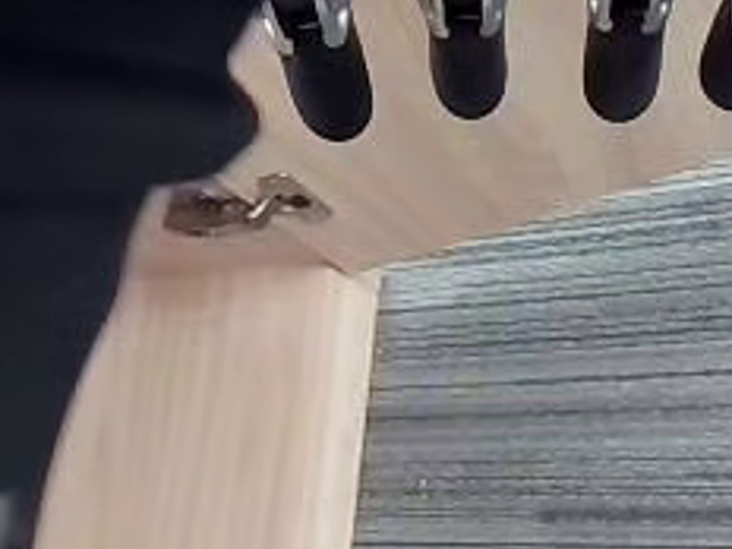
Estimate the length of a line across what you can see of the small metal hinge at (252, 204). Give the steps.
Real size ≈ 9.2 cm
Endpoints: (164, 218), (311, 195)
Size in the image = √((311 - 164)² + (218 - 195)²) = 149 px
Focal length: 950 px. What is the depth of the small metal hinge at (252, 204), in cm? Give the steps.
Distance = focal length · real size / size in the image = 950 · 9.2 / 149 = 58.7 cm
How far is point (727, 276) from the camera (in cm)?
64.7
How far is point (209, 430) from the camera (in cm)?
70.1
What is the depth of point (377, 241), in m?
0.61
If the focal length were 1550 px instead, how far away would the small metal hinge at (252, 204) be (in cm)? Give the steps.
Distance = focal length · real size / size in the image = 1550 · 9.2 / 149 = 95.7 cm
